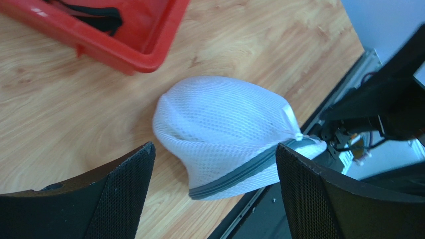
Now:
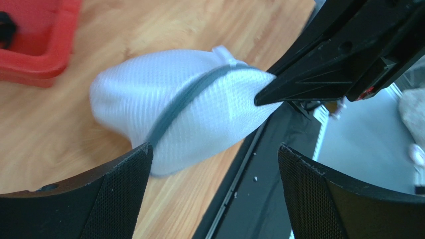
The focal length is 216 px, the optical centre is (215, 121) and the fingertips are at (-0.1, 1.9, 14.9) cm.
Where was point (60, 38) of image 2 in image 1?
[163, 43]
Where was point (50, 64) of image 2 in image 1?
[150, 63]
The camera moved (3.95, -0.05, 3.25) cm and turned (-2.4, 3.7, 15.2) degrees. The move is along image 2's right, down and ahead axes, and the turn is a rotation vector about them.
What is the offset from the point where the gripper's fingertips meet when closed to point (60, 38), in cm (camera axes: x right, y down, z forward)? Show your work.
Match in image 1: (163, 43)
Lens distortion: small
Without the rotation = (163, 43) rotated by (2.4, -3.7, -15.2) degrees = (127, 50)
Disparity in x = 127 − 60 = 67 px
Pixels from centre = 127 − 215 = -88 px
Depth = (focal length × move right − pixels from centre × move ahead) / disparity = (216 × 3.95 − (-88) × 3.25) / 67 = (853.2 − (-286)) / 67 = 1139.2 / 67 = 17.0 cm
Right of the camera ≈ -12.4 cm
Down from the camera ≈ -6.6 cm
From the fingertips = (right, down, depth) − fingertips = (-12.4, -6.6, 17.0) − (-0.1, 1.9, 14.9) = (-12.3, -8.5, 2.1) cm
Is that point where the fingertips would close? no
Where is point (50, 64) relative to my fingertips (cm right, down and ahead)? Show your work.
Match in image 1: (150, 63)
Lens distortion: small
Without the rotation = (150, 63) rotated by (2.4, -3.7, -15.2) degrees = (119, 73)
Disparity in x = 119 − 50 = 69 px
Pixels from centre = 119 − 215 = -96 px
Depth = (focal length × move right − pixels from centre × move ahead) / disparity = (216 × 3.95 − (-96) × 3.25) / 69 = (853.2 − (-312)) / 69 = 1165.2 / 69 = 16.9 cm
Right of the camera ≈ -13.1 cm
Down from the camera ≈ -4.5 cm
From the fingertips = (right, down, depth) − fingertips = (-13.1, -4.5, 16.9) − (-0.1, 1.9, 14.9) = (-13.0, -6.4, 2.0) cm
Is that point where the fingertips would close? no
